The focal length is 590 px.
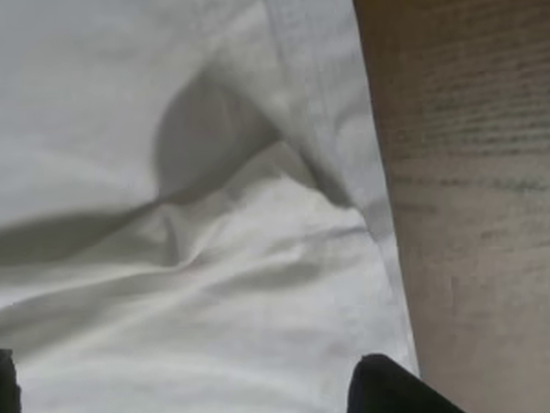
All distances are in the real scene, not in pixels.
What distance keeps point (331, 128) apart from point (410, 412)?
0.12m

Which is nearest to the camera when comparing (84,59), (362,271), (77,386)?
(84,59)

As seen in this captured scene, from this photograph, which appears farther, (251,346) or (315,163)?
(251,346)

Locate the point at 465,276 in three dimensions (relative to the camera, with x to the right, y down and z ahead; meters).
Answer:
(0.065, 0.024, 0.222)

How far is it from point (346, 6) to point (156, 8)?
55mm

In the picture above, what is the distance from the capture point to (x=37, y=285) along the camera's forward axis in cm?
21.8

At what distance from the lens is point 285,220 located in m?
0.21

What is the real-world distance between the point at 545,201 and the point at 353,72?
0.08m

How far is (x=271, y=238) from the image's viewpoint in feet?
0.69

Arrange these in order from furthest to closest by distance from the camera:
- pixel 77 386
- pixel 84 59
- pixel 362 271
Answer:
pixel 77 386, pixel 362 271, pixel 84 59

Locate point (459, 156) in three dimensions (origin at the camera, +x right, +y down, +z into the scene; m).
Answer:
(0.058, -0.016, 0.198)

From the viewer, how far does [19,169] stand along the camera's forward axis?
19.3 centimetres

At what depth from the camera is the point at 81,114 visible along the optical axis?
0.18 meters

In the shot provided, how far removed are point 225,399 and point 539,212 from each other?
0.453 feet

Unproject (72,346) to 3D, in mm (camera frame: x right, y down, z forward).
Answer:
(-82, 57, 234)

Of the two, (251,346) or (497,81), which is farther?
(251,346)

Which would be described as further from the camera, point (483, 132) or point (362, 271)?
point (362, 271)

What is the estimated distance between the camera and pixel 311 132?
0.629 ft

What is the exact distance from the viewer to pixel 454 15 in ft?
0.57

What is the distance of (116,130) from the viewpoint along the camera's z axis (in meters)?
0.19

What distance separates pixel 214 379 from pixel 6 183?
11.4cm

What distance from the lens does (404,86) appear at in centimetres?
18.6

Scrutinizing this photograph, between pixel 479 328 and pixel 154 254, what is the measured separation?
0.401 ft
